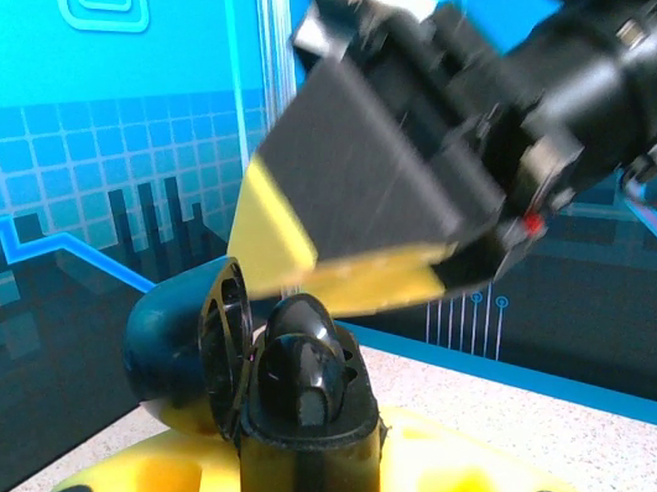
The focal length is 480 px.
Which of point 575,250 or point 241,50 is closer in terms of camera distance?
point 575,250

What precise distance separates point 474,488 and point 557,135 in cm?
9.6

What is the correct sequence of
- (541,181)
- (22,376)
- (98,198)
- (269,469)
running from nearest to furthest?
(269,469) < (541,181) < (22,376) < (98,198)

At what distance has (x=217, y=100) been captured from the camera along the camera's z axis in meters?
0.705

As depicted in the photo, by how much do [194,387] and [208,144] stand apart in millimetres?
678

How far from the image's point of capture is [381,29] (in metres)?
0.134

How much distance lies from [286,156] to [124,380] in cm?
59.5

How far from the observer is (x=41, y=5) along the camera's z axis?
1.603 feet

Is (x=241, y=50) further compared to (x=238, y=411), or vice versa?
(x=241, y=50)

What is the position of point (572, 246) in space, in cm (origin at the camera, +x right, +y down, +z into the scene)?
(31.2, 0.1, 63.1)

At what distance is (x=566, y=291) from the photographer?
0.650m

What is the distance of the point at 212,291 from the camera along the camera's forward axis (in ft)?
0.250

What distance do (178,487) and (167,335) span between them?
2.2cm

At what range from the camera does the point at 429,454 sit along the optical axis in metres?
0.071

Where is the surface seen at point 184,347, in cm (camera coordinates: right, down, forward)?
(-2.0, 1.4, 6.5)

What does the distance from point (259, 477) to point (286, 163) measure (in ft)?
0.278

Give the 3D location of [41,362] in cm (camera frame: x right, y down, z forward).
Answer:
(-32.8, 13.3, 52.6)

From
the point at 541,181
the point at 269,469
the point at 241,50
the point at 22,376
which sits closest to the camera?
the point at 269,469

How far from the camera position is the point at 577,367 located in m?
0.671

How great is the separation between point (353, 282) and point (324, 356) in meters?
0.149

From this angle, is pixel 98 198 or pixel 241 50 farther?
pixel 241 50

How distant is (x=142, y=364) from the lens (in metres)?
0.066

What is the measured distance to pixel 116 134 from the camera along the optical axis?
0.578 meters
